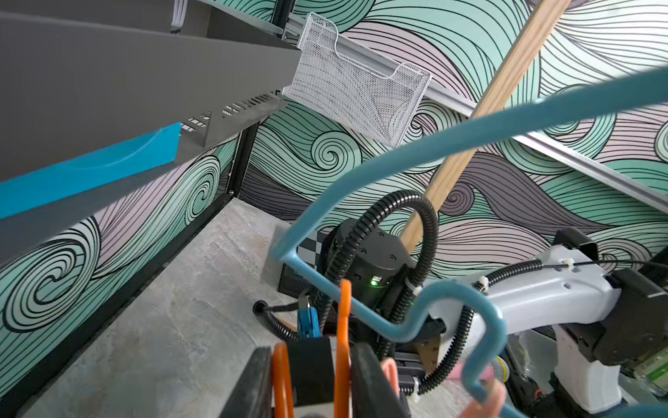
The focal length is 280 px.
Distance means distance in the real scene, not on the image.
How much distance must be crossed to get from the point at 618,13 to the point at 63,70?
845 millimetres

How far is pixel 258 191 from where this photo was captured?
0.791 m

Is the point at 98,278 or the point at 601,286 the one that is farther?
the point at 98,278

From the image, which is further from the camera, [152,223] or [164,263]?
[164,263]

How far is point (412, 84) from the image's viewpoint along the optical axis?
562 millimetres

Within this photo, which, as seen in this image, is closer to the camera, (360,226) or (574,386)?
(360,226)

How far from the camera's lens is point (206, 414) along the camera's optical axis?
0.347m

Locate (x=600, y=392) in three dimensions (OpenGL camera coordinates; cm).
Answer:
(38.5, -25.0, -45.3)

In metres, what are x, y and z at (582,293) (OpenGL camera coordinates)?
(0.245, -0.078, -0.305)

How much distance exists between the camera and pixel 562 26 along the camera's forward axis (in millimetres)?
578

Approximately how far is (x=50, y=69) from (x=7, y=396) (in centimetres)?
43.6

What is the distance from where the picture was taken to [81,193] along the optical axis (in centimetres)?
9.6

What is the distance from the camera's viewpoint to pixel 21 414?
272 mm

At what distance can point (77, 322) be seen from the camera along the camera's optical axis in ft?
1.188

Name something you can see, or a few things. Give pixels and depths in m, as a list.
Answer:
- orange clip (343, 354): 0.097 m

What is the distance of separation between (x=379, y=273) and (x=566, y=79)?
2.170 feet

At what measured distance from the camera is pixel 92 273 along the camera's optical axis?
36.1cm

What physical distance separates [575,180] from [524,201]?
0.354 ft
